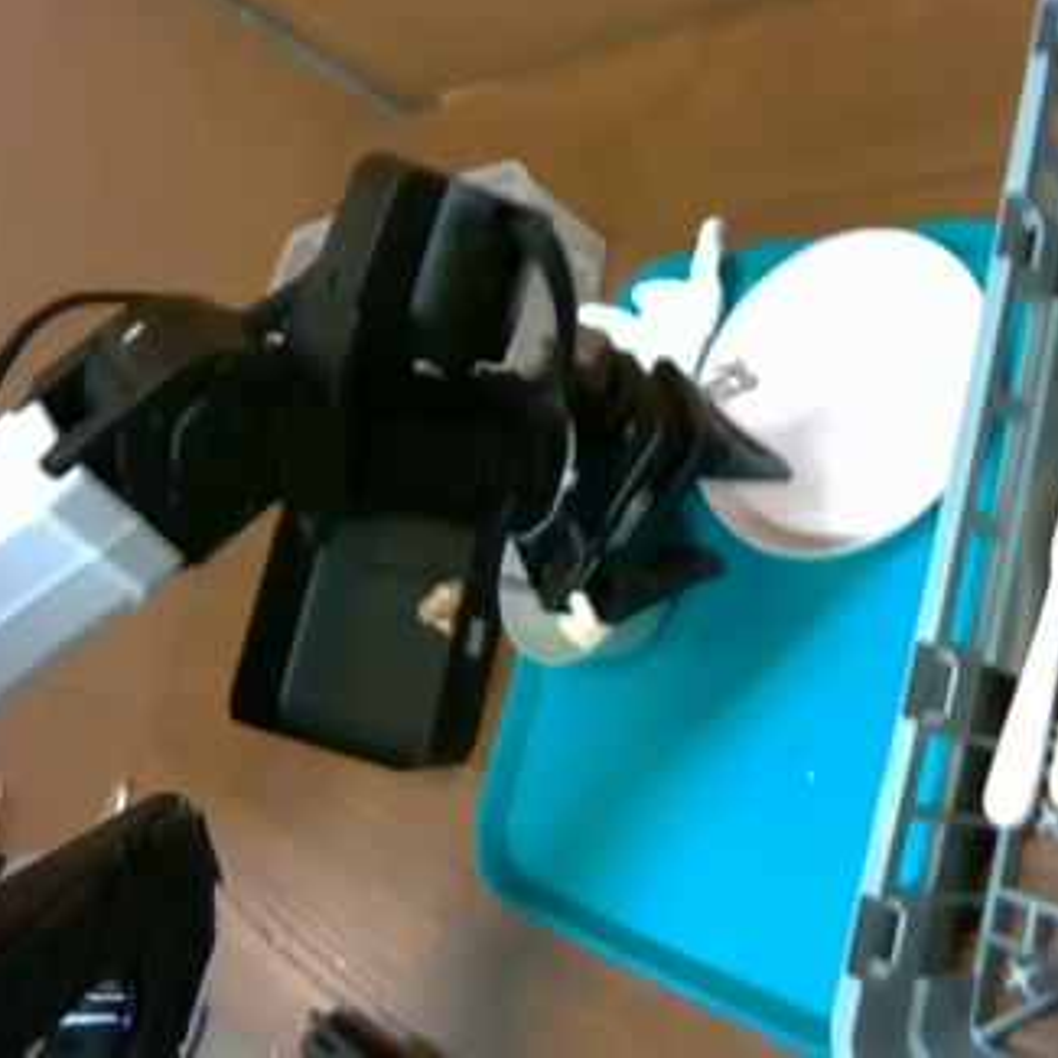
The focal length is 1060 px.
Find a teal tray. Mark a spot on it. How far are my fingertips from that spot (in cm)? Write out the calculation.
Where the fingertips would meet: pixel (646, 854), depth ~ 9.5 cm
Teal tray: pixel (682, 782), depth ~ 57.7 cm
Ahead = object depth - fingertip depth = 57.7 - 9.5 = 48.2 cm
Right of the fingertips ~ 1.8 cm
Down from the fingertips ~ 13.8 cm
Total distance = sqrt(ahead**2 + right**2 + down**2) = sqrt(48.2**2 + 1.8**2 + 13.8**2) = 50.2 cm
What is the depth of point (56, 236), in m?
0.95
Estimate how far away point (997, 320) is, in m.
0.42
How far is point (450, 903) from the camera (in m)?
0.67
